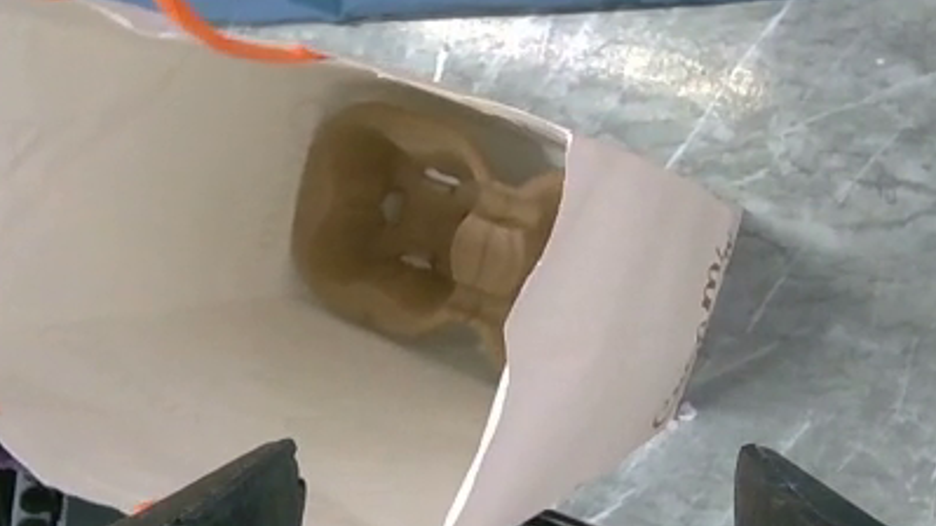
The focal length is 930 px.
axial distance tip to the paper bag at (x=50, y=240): 0.146 m
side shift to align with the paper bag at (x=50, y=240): 0.164 m to the left
